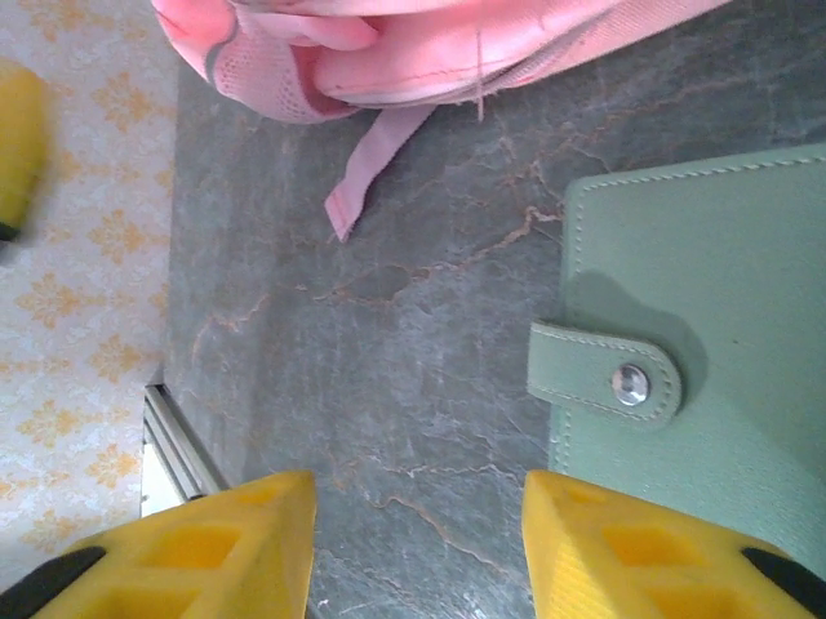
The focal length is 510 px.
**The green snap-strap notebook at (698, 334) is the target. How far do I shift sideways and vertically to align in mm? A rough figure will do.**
That's 71 mm right and 10 mm up.

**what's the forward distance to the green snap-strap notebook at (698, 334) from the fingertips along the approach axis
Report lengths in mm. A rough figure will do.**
43 mm in the pointing direction.

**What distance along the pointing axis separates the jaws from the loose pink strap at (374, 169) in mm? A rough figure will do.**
162 mm from the fingertips.

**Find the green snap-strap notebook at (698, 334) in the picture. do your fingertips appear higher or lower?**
The fingertips are lower in the picture.

